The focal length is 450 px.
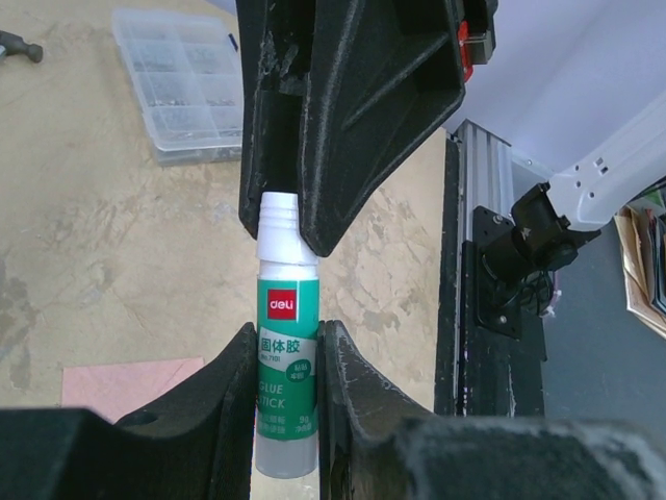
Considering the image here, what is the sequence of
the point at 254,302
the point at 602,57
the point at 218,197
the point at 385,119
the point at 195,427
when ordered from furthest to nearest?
the point at 602,57 → the point at 218,197 → the point at 254,302 → the point at 385,119 → the point at 195,427

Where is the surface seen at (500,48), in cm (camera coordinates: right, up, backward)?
(25.3, 30.6, -68.5)

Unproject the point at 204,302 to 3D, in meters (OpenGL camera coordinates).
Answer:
(-0.123, -0.050, -0.424)

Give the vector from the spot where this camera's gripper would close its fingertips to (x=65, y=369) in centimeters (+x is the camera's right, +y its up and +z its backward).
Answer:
(-20.0, -6.9, -19.7)

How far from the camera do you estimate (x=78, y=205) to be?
1.364ft

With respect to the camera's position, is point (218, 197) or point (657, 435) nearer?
point (218, 197)

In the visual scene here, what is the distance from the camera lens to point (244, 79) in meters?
0.136

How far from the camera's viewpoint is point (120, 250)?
1.356 ft

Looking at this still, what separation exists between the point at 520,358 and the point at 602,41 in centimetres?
46.7

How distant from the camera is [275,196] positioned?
129mm

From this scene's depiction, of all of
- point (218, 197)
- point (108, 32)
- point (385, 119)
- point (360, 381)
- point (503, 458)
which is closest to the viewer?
point (503, 458)

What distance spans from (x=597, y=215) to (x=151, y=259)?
0.468 metres

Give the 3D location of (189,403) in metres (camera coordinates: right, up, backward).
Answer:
(-0.026, -0.027, -0.079)

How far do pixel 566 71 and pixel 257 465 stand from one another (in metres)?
0.773

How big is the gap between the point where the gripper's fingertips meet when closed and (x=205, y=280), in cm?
31.0

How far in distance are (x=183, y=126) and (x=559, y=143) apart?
2.125 feet

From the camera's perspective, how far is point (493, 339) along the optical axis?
0.558 metres

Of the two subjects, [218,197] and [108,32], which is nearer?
[218,197]

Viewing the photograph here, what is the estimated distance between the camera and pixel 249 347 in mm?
114

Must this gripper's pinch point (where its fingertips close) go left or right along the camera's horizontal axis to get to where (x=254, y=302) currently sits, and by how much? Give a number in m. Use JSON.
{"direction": "left", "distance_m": 0.067}

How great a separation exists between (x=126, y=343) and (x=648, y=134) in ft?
1.707

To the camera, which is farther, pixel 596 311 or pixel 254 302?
pixel 596 311

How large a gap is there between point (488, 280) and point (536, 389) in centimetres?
14.5

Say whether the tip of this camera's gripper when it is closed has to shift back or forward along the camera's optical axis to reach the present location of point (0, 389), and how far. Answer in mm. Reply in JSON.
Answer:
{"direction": "forward", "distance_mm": 173}

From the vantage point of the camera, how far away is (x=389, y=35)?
0.443ft

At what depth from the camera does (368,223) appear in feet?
1.884

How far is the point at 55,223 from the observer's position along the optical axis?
398mm
